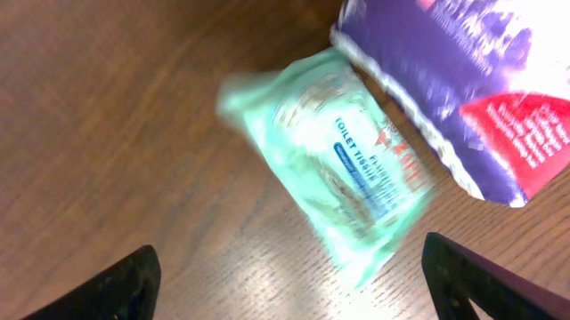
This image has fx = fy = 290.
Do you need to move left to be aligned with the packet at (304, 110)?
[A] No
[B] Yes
[A] No
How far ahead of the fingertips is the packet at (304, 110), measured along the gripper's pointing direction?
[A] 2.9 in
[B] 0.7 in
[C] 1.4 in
[A] 2.9 in
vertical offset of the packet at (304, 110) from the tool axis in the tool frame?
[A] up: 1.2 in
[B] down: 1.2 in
[A] up: 1.2 in
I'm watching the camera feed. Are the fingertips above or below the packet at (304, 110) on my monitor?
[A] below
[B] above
[A] below
